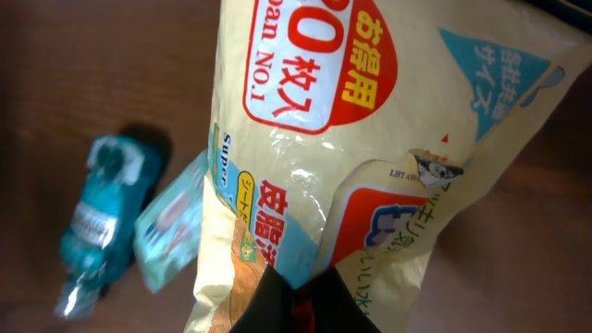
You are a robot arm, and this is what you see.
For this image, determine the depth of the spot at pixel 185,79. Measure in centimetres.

It's roughly 30.4 centimetres from the lens.

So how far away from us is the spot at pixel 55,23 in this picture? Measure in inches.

The depth is 14.4 inches.

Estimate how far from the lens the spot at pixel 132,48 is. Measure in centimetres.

Maybe 32.8 centimetres.

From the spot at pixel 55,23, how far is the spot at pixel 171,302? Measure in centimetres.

About 36.4 centimetres.

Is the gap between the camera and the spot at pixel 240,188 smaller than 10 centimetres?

Yes

